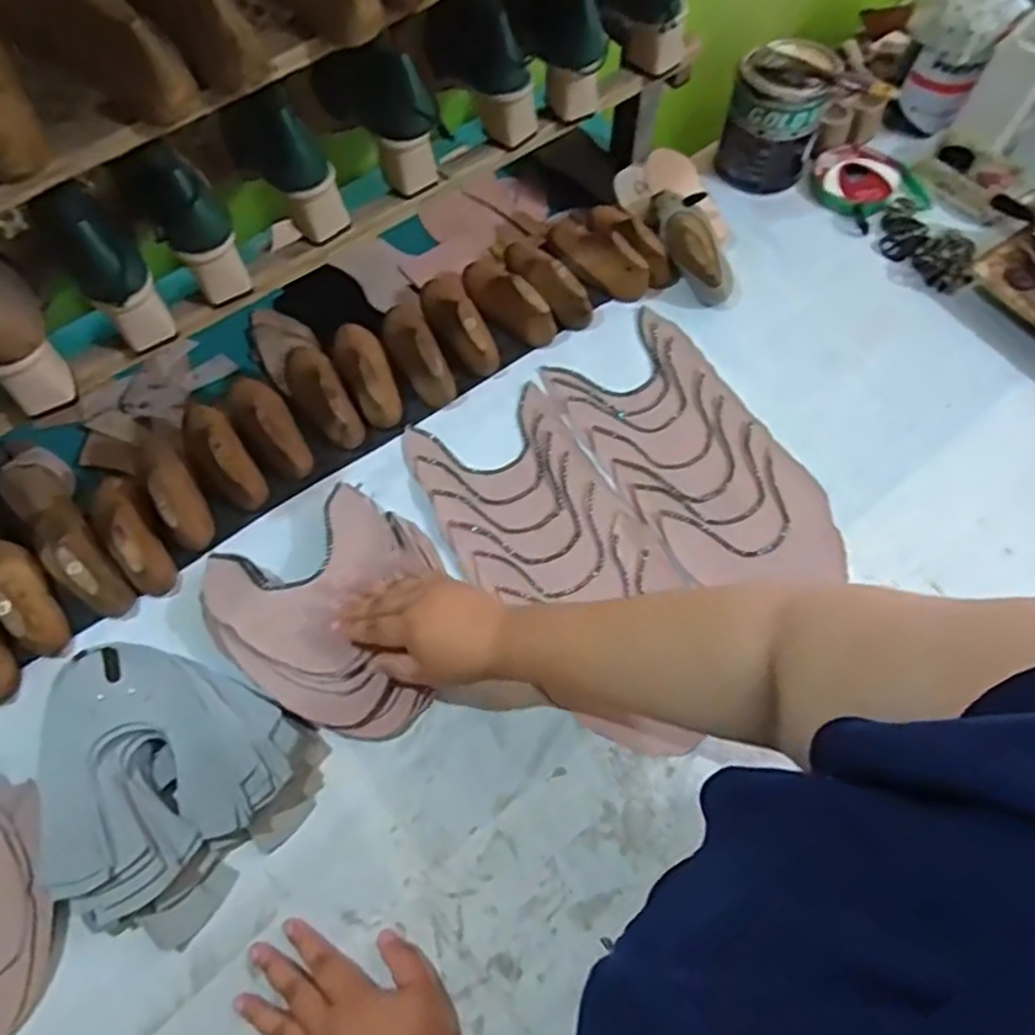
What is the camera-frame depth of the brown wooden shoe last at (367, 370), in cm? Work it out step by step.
Edges: (343, 325), (396, 427)
Physical size parallel to the image plane ≈ 12.1 cm
Size in the image = sqrt((396 - 343)^2 + (427 - 325)^2) = 115 px
Focal length ≈ 730 px
Distance from the camera = focal length * physical size / size in the image = 730 * 12.1 / 115 = 76.8 cm
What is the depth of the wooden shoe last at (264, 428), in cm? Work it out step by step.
Edges: (238, 378), (301, 480)
Physical size parallel to the image plane ≈ 12.2 cm
Size in the image = sqrt((301 - 238)^2 + (480 - 378)^2) = 120 px
Distance from the camera = focal length * physical size / size in the image = 730 * 12.2 / 120 = 74.2 cm
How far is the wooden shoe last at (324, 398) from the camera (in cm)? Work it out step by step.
Edges: (294, 347), (348, 450)
Physical size parallel to the image plane ≈ 12.1 cm
Size in the image = sqrt((348 - 294)^2 + (450 - 347)^2) = 116 px
Distance from the camera = focal length * physical size / size in the image = 730 * 12.1 / 116 = 76.1 cm
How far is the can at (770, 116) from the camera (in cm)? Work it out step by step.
Edges: (797, 38), (753, 193)
Physical size parallel to the image plane ≈ 18.7 cm
Size in the image = sqrt((797 - 753)^2 + (193 - 38)^2) = 161 px
Distance from the camera = focal length * physical size / size in the image = 730 * 18.7 / 161 = 84.8 cm
